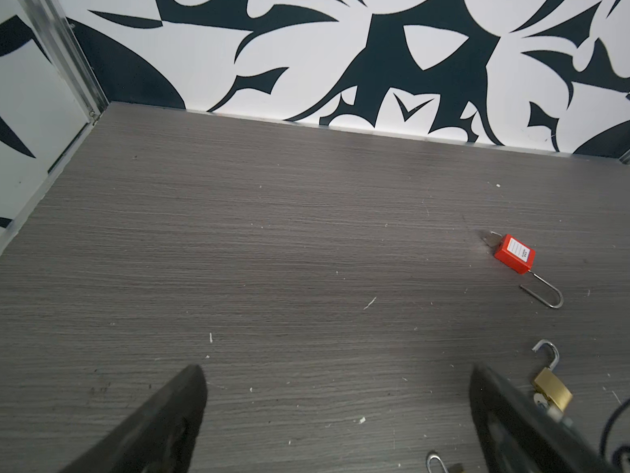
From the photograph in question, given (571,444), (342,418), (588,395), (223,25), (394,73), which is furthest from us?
(394,73)

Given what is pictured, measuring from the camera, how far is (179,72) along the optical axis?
19.70 inches

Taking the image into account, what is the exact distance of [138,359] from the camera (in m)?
0.294

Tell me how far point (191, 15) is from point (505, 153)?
64.0 centimetres

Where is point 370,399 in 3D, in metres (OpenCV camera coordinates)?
(0.060, 0.161, 0.289)

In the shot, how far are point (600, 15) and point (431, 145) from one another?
0.323 metres

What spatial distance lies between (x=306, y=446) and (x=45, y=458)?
8.56 inches

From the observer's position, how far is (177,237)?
0.373 meters

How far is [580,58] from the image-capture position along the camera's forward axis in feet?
1.511

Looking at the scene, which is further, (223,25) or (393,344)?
(223,25)

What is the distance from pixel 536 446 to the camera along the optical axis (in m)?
0.064

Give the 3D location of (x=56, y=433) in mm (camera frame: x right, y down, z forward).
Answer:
(-223, 159, 260)

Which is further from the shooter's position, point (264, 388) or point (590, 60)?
point (590, 60)

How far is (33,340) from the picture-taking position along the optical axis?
296mm

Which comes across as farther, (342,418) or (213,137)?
(213,137)

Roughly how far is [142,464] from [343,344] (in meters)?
0.260

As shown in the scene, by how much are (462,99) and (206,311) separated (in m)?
0.583

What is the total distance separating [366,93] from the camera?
1.712ft

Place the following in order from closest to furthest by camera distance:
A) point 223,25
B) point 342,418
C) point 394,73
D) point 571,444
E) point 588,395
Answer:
point 571,444, point 342,418, point 588,395, point 223,25, point 394,73

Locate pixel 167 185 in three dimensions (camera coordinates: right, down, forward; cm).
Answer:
(-21.7, -7.1, 41.8)

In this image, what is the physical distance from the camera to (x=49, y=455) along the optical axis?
0.252 meters

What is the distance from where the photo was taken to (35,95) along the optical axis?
1.440ft

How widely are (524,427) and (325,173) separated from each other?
428 millimetres
